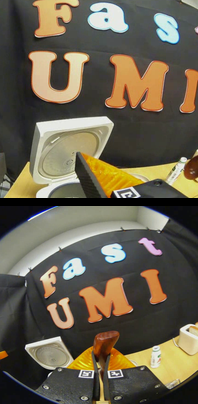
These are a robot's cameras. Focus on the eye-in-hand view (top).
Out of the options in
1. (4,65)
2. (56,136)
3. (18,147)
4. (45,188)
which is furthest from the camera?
(18,147)

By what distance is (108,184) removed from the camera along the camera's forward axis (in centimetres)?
9.7

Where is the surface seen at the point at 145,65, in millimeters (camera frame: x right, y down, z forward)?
(281, -205, 814)

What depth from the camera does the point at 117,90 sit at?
2.658ft

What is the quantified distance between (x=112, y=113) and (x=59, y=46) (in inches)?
20.21

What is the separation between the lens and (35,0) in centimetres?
68.7

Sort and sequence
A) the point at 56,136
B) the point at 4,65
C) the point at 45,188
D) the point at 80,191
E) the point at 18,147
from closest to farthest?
1. the point at 56,136
2. the point at 45,188
3. the point at 80,191
4. the point at 4,65
5. the point at 18,147

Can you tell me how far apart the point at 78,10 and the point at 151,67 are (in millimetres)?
555

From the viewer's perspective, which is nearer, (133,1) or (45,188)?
(45,188)

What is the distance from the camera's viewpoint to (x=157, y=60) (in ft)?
2.690

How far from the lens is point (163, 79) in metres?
0.836

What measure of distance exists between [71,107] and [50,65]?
289 mm

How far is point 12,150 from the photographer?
828mm

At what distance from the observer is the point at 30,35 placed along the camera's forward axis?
72.2 cm

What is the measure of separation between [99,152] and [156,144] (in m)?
0.595

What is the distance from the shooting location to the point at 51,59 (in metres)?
0.754

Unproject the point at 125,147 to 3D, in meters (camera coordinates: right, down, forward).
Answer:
(0.187, 0.329, 0.869)

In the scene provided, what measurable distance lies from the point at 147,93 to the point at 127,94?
12.7 cm

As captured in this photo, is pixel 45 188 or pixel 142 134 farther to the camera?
pixel 142 134

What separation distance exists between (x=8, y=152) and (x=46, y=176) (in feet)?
2.200

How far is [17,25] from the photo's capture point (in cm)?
70.9

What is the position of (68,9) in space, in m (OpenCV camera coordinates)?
(-0.122, -0.604, 0.724)
